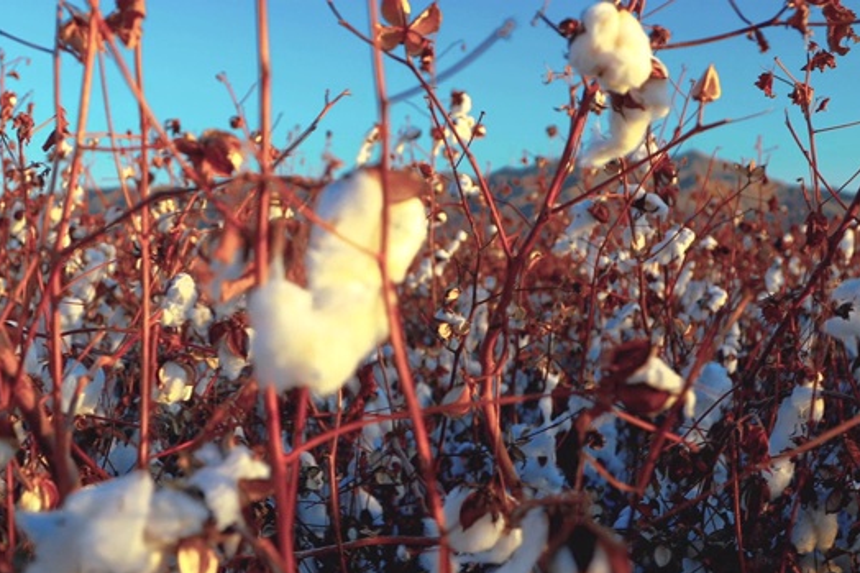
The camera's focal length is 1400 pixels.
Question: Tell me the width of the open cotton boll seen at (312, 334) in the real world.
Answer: 6.5 cm

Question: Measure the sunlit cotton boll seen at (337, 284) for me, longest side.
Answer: 12.0 cm

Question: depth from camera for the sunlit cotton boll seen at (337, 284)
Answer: 68.3 cm

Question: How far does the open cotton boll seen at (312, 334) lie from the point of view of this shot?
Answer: 66.4 cm

